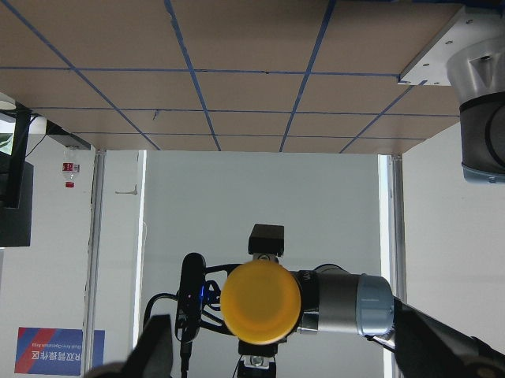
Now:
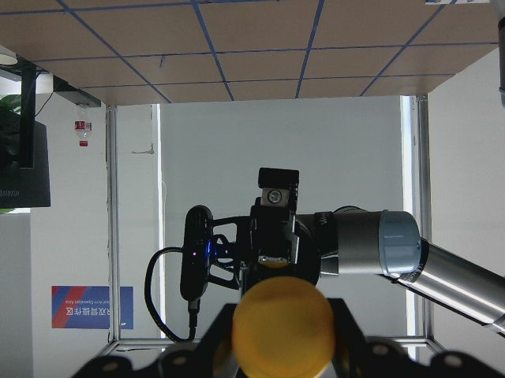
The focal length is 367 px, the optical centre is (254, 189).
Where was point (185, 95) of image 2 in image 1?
[174, 144]
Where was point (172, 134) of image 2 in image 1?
[157, 176]
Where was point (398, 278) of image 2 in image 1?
[374, 336]
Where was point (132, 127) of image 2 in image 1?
[118, 168]
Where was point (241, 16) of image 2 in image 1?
[233, 83]
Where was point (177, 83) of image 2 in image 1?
[168, 134]
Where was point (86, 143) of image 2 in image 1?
[72, 185]
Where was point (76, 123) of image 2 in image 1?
[65, 164]
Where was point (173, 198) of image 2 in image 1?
[154, 240]
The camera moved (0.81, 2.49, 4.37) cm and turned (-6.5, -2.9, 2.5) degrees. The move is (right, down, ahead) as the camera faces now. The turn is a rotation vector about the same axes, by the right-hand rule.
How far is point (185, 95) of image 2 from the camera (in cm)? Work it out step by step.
Same point in image 1: (174, 144)
Lens distortion: small
Without the rotation = (174, 144) rotated by (6.5, 2.9, -2.5) degrees = (189, 105)
Shift in y = 105 - 95 = 10 px
Pixels from centre = 105 - 189 = -84 px
Depth = (focal length * move down - pixels from centre * move ahead) / shift = (367 * 2.49 - (-84) * 4.37) / 10 = (913.83 - (-367.08)) / 10 = 1280.91 / 10 = 128.1 cm
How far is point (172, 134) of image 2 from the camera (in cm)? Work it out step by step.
Same point in image 1: (157, 176)
Lens distortion: small
Without the rotation = (157, 176) rotated by (6.5, 2.9, -2.5) degrees = (174, 138)
Shift in y = 138 - 134 = 4 px, too small to triangulate
Depth by eye ~ 255.1 cm
